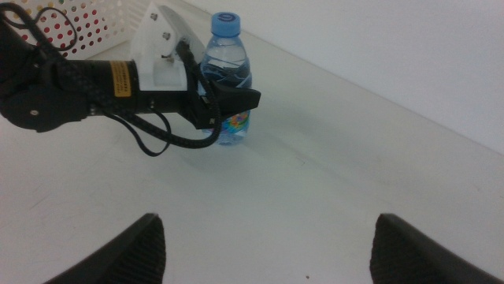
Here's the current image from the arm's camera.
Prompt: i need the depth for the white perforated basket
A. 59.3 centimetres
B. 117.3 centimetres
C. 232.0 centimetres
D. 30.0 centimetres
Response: A. 59.3 centimetres

